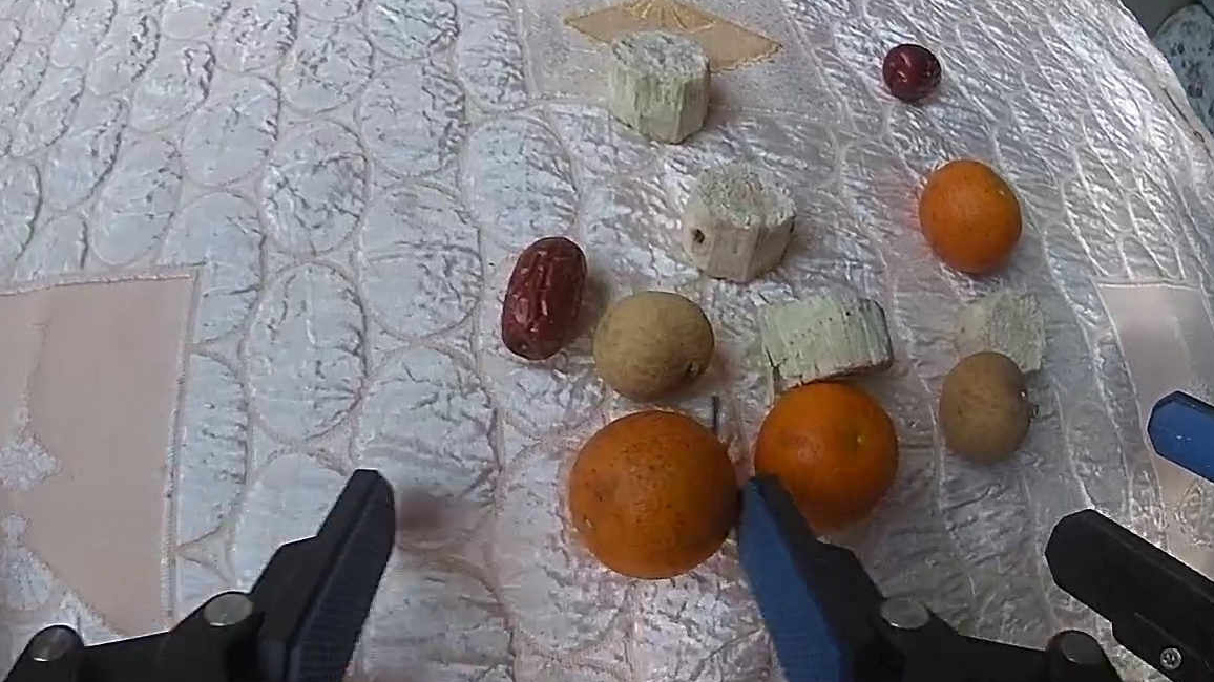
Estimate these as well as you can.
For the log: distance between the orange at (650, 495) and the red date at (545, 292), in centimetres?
Somewhere around 4.9 cm.
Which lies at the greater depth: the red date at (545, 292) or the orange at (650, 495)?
The farther one is the red date.
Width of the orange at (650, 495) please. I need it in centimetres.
Just about 3.1 cm.
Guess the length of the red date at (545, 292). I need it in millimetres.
Roughly 27 mm.
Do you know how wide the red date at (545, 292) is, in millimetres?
Just about 16 mm.
